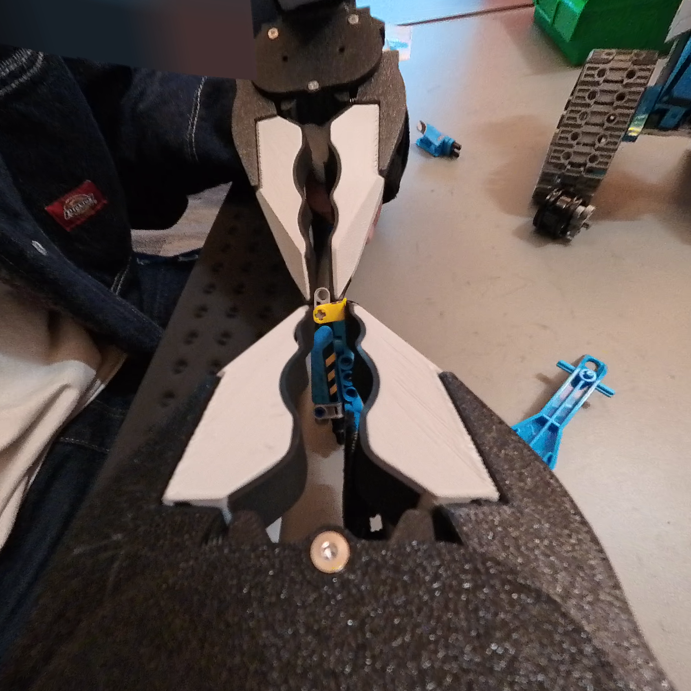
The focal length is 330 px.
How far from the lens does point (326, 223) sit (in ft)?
0.914

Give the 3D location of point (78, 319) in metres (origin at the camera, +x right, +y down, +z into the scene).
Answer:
(-0.198, -0.019, 0.233)

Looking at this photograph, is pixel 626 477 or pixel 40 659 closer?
pixel 40 659

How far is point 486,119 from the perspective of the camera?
0.356 m

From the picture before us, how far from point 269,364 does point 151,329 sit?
21.6 cm

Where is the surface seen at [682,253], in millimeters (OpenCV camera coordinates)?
(227, -63, 232)

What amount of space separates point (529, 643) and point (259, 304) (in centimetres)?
20.6

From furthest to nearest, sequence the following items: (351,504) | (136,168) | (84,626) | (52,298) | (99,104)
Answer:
(136,168), (99,104), (52,298), (351,504), (84,626)

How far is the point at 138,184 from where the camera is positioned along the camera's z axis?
313mm

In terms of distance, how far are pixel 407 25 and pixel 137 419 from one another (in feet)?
2.307

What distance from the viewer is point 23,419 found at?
0.736ft

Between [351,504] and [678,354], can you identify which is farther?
[678,354]

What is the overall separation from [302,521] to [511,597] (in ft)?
0.449

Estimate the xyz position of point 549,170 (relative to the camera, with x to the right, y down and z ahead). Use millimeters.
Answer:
(147, -128, 245)

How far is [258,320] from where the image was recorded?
21.3 cm

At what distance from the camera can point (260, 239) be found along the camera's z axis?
0.258m

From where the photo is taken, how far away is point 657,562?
14.5cm

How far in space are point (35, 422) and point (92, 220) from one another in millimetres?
163

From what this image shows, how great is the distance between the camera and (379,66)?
0.557 ft

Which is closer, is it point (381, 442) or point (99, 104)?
point (381, 442)

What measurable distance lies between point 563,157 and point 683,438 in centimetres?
19.4

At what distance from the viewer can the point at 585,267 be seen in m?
0.235

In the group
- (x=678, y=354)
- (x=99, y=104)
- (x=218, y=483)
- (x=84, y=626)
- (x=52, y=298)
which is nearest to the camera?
(x=84, y=626)
